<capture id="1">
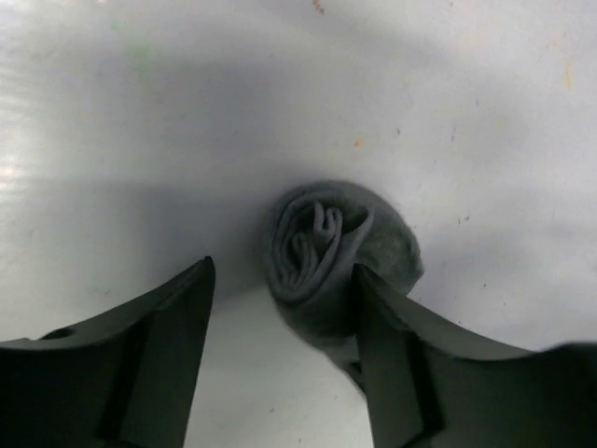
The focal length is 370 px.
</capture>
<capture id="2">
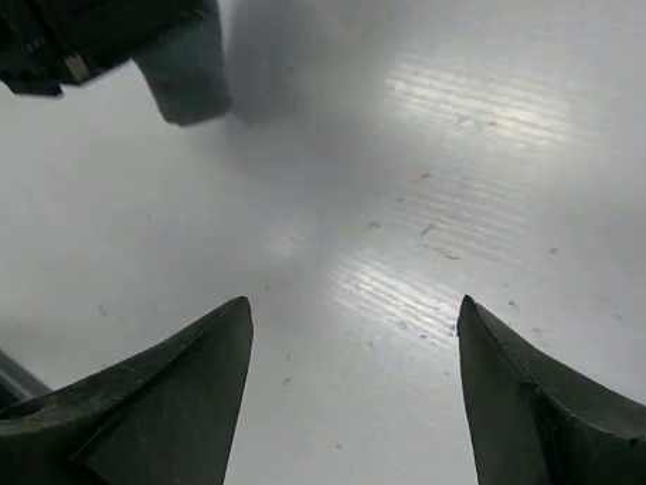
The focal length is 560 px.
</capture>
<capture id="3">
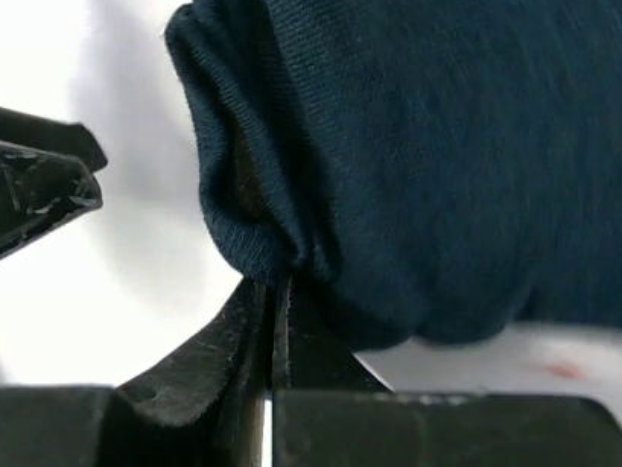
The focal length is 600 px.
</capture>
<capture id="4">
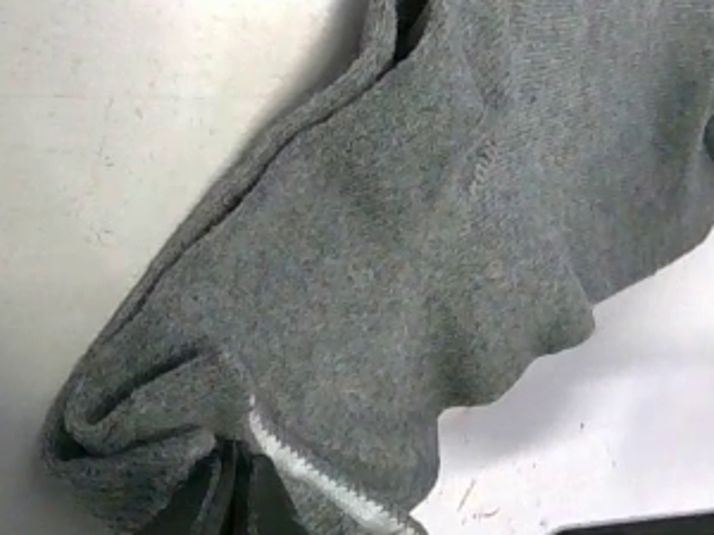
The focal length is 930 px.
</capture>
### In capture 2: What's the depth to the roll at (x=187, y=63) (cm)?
Approximately 29.2 centimeters.

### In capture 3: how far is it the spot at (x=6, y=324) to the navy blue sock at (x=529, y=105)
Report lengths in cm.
Looks like 32.5 centimeters.

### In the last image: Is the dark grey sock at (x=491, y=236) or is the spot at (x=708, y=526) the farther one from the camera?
The farther one is the dark grey sock at (x=491, y=236).

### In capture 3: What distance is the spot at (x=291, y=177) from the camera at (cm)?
12.2 centimeters, roughly.

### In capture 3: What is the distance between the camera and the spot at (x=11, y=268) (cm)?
It's 30.5 centimeters away.

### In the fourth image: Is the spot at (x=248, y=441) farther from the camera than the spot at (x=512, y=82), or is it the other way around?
The spot at (x=512, y=82), by depth.

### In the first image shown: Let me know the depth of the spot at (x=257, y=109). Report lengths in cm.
It's roughly 13.6 centimeters from the lens.

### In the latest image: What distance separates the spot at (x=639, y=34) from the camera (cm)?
Close to 22.9 centimeters.

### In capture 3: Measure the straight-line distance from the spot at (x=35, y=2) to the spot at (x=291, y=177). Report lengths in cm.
Approximately 14.4 centimeters.

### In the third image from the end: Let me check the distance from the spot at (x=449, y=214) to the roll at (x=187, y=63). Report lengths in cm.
It comes to 15.5 centimeters.

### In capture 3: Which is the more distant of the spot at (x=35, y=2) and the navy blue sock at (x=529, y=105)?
Farther: the spot at (x=35, y=2)

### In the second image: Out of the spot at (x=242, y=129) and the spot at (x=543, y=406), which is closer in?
That would be the spot at (x=543, y=406).

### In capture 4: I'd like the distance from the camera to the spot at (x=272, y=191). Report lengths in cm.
Around 14.8 centimeters.

